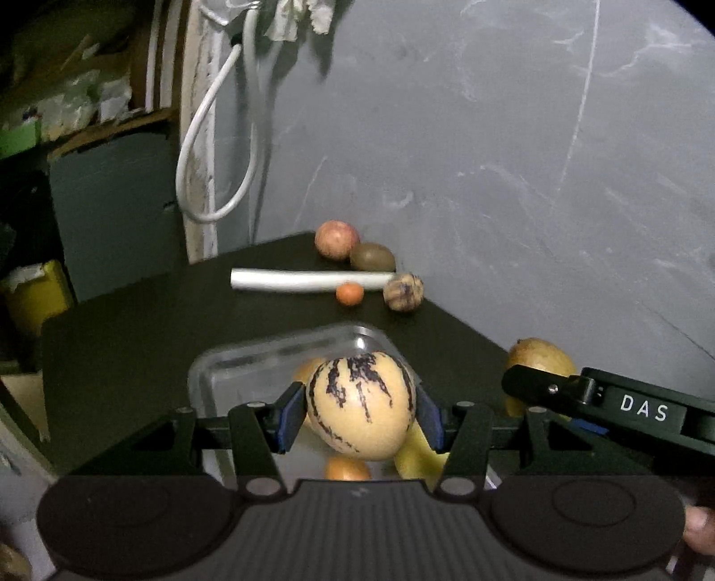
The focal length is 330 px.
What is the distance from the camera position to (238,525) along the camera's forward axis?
0.149 feet

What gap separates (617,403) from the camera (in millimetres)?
91

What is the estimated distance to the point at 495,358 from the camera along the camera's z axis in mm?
374

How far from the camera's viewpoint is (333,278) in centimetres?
41.3

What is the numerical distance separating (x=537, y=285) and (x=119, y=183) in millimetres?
1047

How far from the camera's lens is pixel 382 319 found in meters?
0.402

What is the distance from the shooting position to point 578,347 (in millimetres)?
320

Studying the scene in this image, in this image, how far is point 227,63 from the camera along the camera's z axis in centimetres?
43.2

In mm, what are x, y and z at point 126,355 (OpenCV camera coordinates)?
(-247, 47, 280)

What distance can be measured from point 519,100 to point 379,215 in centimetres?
25.7

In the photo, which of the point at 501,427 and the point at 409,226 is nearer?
the point at 501,427

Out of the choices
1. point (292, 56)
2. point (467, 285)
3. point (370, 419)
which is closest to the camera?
point (370, 419)

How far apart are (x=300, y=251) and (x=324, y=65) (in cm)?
31.5

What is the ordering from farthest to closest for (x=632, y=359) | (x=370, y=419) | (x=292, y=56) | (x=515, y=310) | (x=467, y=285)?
(x=292, y=56)
(x=467, y=285)
(x=515, y=310)
(x=632, y=359)
(x=370, y=419)

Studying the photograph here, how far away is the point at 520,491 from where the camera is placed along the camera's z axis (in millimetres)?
52

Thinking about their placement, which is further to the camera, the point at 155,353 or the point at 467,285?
the point at 467,285

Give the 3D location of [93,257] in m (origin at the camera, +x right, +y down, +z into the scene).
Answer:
(-0.843, -0.165, 0.771)

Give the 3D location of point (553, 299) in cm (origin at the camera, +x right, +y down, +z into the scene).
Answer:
(21.5, -1.2, 32.8)

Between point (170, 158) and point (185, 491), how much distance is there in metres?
1.059

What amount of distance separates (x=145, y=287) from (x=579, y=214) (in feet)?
1.716

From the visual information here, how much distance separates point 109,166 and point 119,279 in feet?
1.259

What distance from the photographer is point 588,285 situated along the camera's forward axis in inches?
11.53

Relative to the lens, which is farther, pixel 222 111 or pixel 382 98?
pixel 222 111
